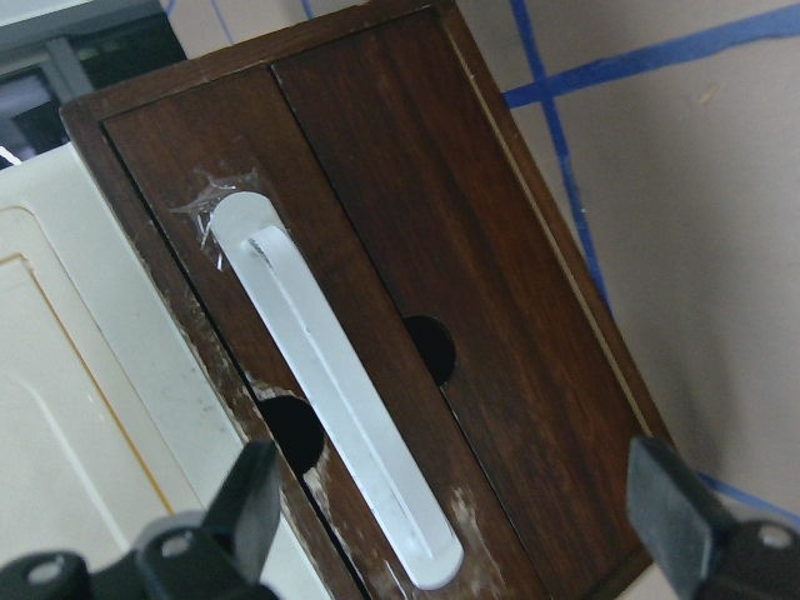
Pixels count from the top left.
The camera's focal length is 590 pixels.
(1) fingers to the drawer at column 500, row 239 how far
Use a full sentence.
Solution: The drawer at column 500, row 239 lies roughly 173 millimeters from the fingertips.
